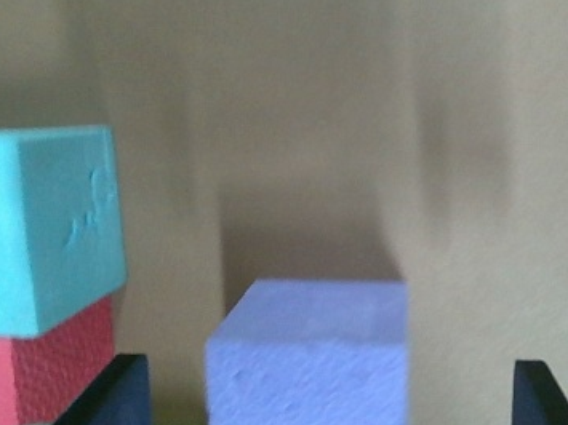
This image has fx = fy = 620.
Question: How far into the scene is the purple block at x=311, y=408, counting from the camera?
Answer: 18.4 cm

Question: How far is the spot at pixel x=261, y=329 from where the picture was taken?
Answer: 19.4 cm

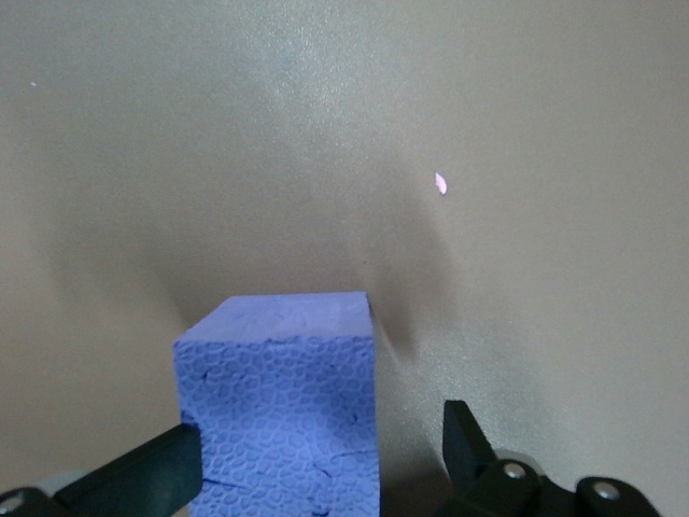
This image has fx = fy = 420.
Question: How far into the scene is the purple block at x=286, y=404, counting from the camera?
Answer: 12.2 cm

Question: How far is the spot at pixel x=83, y=218 from where the picture was taken?
Answer: 17.7 cm

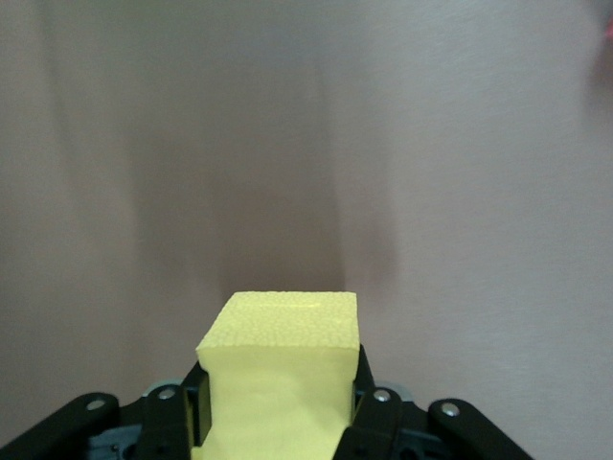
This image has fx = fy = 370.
Question: How far into the scene is the spot at pixel x=463, y=37, counting from the camera?
Answer: 18.1 cm

Question: How far is the yellow block at x=283, y=368 from where the picture was taken?
Answer: 12.5 cm

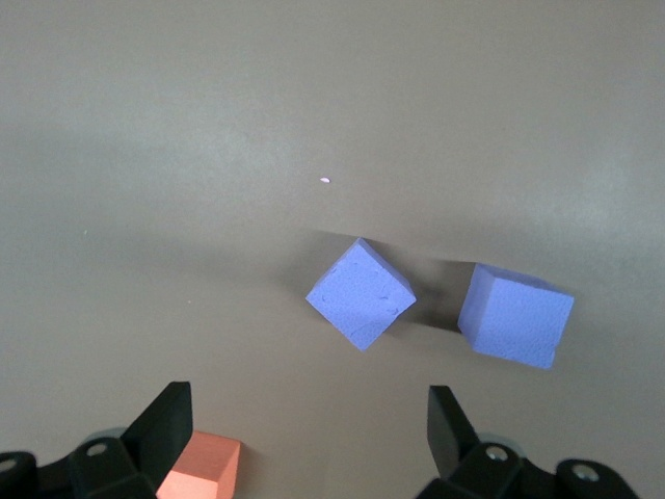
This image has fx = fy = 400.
Question: How far into the scene is the spot at pixel x=170, y=431, counting from the camera?
Answer: 13.2 cm

Question: How far is the tilted purple block at x=361, y=294 from where the picture was taken?
Answer: 30.3 cm

